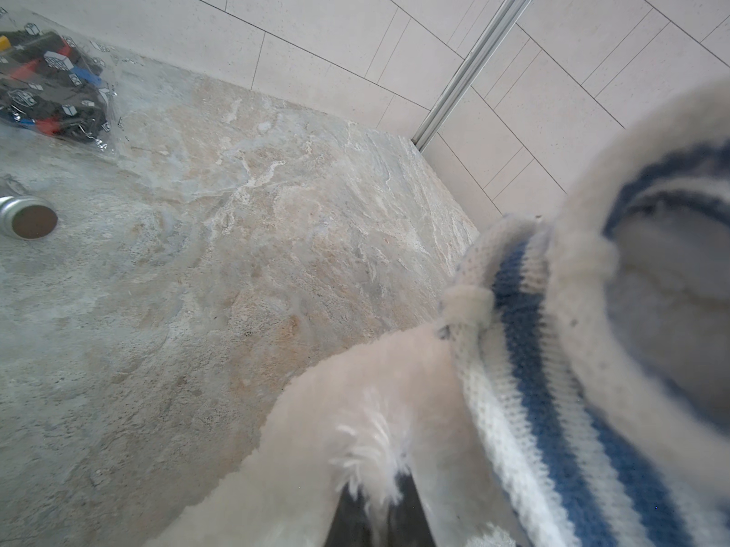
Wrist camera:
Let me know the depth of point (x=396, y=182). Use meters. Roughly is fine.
0.61 m

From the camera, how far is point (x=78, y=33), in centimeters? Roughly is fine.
39 cm

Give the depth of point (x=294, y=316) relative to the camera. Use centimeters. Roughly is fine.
30 cm

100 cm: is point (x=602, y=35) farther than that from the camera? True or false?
False

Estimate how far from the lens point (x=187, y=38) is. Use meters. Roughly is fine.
0.45 m

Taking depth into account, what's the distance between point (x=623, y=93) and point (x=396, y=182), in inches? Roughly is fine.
18 in

